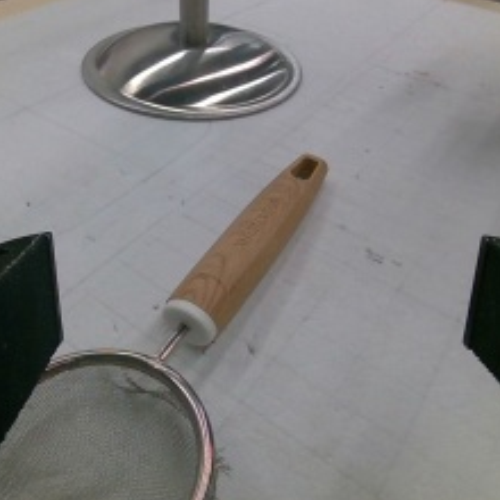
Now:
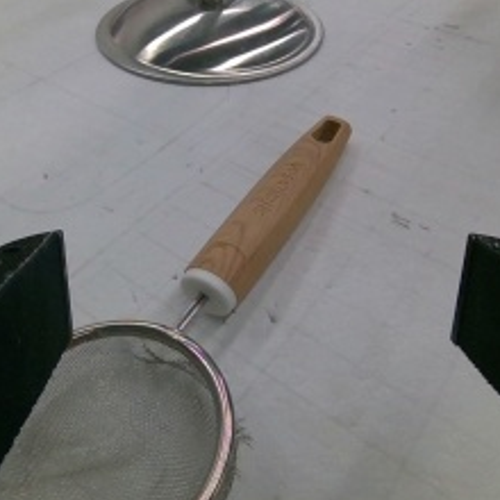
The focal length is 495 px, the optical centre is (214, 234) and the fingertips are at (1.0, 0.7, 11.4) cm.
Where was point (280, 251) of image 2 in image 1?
[259, 283]
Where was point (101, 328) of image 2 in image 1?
[80, 357]
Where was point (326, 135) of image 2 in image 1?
[303, 172]
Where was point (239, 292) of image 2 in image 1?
[219, 322]
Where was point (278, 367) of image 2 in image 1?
[256, 397]
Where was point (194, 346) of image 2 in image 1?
[175, 376]
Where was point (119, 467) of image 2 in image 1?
[97, 498]
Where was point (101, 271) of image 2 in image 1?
[82, 300]
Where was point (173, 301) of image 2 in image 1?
[154, 331]
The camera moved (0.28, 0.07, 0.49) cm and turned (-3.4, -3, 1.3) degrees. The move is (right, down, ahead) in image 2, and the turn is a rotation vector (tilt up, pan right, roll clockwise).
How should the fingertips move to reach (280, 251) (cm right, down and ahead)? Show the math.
Match in image 1: (259, 283)
Lens distortion: small
Without the rotation = (259, 283) rotated by (3.4, 3, -1.3) degrees = (286, 252)
Disparity in x = 286 - 280 = 6 px, too small to triangulate
Estimated depth ~ 19.4 cm
Right of the camera = (x - centre x) * depth / focal length = (280 - 214) * 19.4 / 495 = 2.6 cm
Down from the camera = (y - centre y) * depth / focal length = (251 - 234) * 19.4 / 495 = 0.7 cm
Offset = (right, down, depth) - fingertips = (2.6, 0.7, 19.4) - (1.0, 0.7, 11.4) = (1.6, 0.0, 8.0) cm
Is that point where the fingertips would close? no
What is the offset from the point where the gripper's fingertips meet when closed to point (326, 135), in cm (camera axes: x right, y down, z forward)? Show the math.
Match in image 1: (303, 172)
Lens distortion: small
Without the rotation = (303, 172) rotated by (3.4, 3, -1.3) degrees = (329, 139)
Disparity in y = 139 - 135 = 4 px, too small to triangulate
Estimated depth ~ 23.4 cm
Right of the camera = (x - centre x) * depth / focal length = (326 - 214) * 23.4 / 495 = 5.3 cm
Down from the camera = (y - centre y) * depth / focal length = (135 - 234) * 23.4 / 495 = -4.7 cm
Offset = (right, down, depth) - fingertips = (5.3, -4.7, 23.4) - (1.0, 0.7, 11.4) = (4.3, -5.4, 12.0) cm
Is that point where the fingertips would close? no
